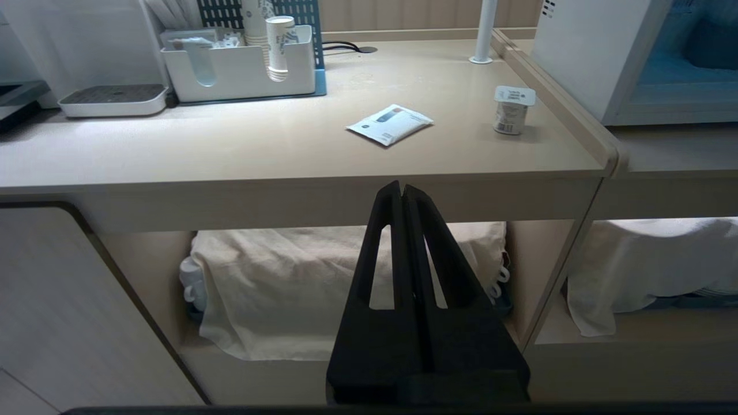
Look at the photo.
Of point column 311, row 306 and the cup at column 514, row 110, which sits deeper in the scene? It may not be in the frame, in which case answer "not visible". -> point column 311, row 306
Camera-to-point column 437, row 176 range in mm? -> about 548 millimeters
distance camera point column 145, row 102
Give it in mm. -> about 710 millimeters
